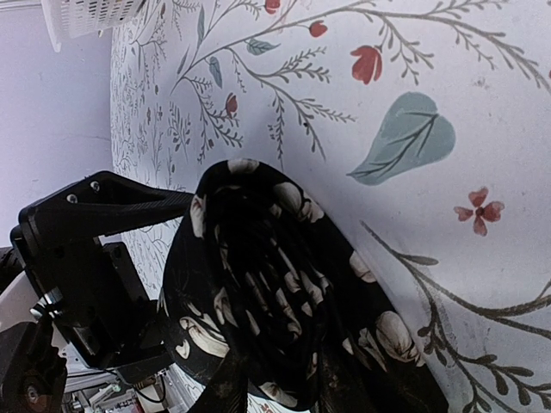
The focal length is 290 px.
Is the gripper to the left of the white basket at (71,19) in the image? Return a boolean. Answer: False
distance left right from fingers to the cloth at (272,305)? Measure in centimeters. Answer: Left by 0.3 centimeters.
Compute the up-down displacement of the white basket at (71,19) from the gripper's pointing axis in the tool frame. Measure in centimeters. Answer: Up by 17.0 centimeters.
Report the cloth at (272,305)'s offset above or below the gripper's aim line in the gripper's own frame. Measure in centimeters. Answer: Up by 1.6 centimeters.
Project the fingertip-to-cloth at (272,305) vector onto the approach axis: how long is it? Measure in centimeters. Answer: Around 0.9 centimeters.
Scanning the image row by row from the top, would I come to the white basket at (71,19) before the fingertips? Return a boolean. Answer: True.
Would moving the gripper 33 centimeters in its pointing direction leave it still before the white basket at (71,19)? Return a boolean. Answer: False
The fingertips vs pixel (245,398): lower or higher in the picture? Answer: Higher.
